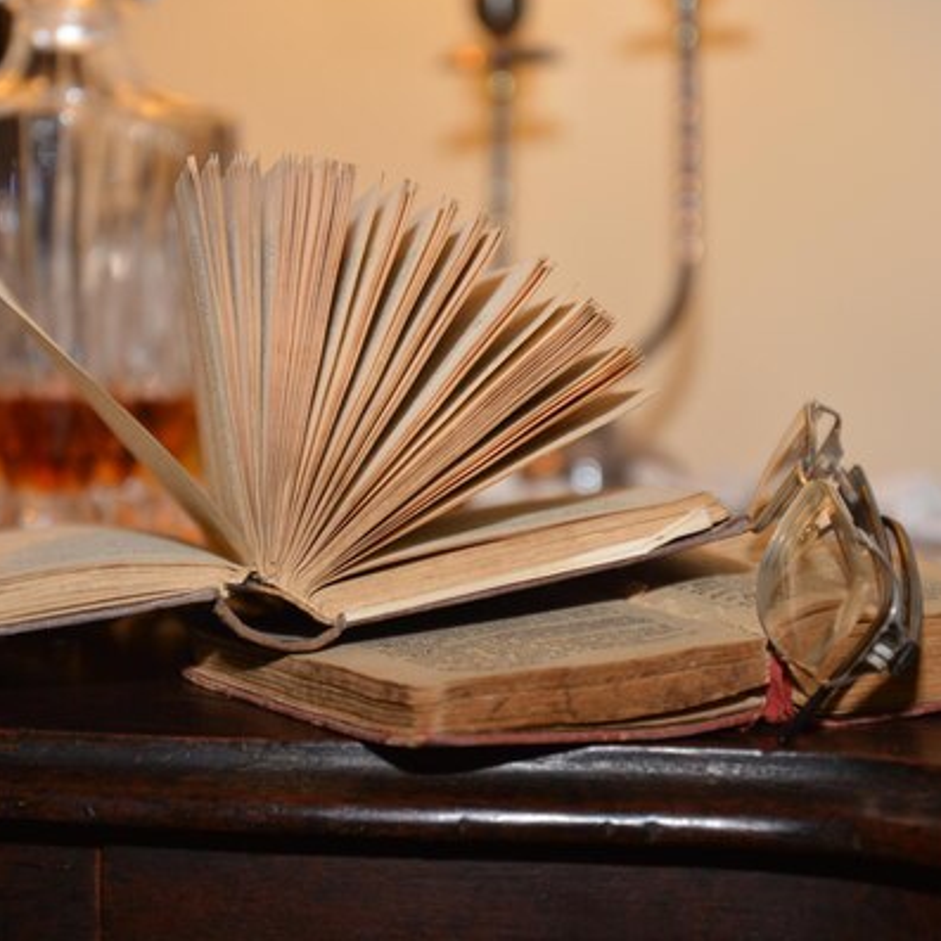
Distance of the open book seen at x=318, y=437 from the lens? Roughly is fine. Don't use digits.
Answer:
Six hundred sixty-nine millimetres.
